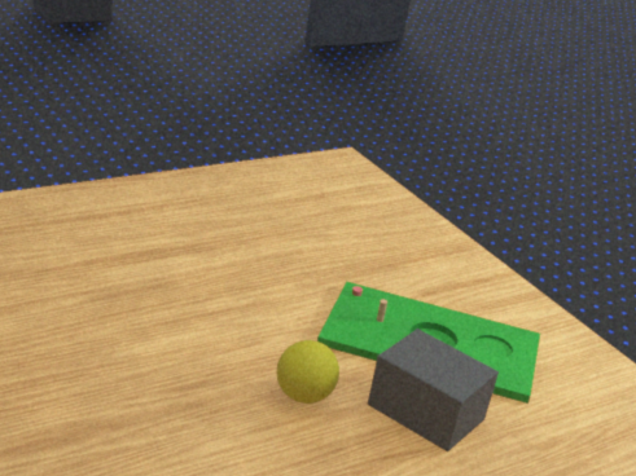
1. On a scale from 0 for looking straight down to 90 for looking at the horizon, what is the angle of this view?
61°
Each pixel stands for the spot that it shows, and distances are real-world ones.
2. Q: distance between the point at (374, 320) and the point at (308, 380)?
17.1 centimeters
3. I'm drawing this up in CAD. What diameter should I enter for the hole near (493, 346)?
4.0 centimeters
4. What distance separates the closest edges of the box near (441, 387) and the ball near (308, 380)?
3.0 centimeters
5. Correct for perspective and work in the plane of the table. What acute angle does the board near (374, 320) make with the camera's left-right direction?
16°
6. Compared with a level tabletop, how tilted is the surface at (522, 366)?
0°
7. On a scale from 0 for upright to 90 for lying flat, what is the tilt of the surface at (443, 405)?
0°
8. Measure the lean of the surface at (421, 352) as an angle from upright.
90°
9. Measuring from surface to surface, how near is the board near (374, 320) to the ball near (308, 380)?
5.9 centimeters
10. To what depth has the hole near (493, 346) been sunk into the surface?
0.4 centimeters
